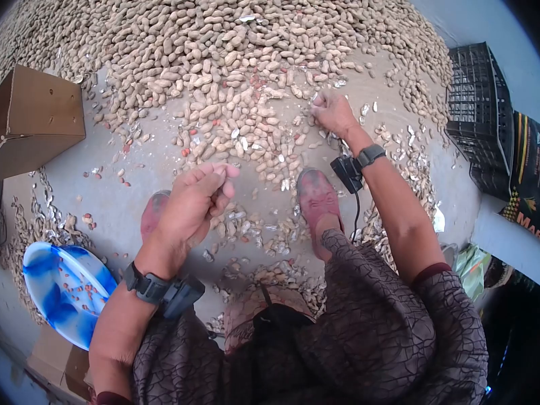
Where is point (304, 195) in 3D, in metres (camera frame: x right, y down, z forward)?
(0.075, -0.015, 0.446)

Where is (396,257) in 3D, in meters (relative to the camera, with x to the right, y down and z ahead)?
(0.200, 0.085, 0.273)

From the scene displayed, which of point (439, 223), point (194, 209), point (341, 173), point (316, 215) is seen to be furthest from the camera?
point (439, 223)

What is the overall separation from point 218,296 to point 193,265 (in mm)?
116

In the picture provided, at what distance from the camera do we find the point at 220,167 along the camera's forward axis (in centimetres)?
25.4

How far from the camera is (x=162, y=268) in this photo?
0.190m

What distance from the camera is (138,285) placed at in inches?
6.84

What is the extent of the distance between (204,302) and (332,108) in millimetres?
556

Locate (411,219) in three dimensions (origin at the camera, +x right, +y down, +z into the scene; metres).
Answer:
(0.213, 0.025, 0.258)

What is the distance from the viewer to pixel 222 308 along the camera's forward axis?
518mm

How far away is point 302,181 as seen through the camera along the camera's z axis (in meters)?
0.451

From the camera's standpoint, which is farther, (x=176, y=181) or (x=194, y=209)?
(x=176, y=181)

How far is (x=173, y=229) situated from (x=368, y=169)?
299 mm

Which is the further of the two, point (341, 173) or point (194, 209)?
point (341, 173)

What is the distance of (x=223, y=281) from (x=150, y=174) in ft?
1.044

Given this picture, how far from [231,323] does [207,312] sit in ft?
0.362

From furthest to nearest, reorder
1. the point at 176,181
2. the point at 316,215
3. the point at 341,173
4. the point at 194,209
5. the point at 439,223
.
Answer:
the point at 439,223 > the point at 316,215 > the point at 341,173 > the point at 176,181 > the point at 194,209

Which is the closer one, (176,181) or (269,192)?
(176,181)

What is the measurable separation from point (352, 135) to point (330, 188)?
162 mm

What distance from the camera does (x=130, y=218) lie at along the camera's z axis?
407mm

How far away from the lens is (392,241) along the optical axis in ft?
0.940

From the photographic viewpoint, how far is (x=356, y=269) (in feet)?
0.696

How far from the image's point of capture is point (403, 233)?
0.870 ft
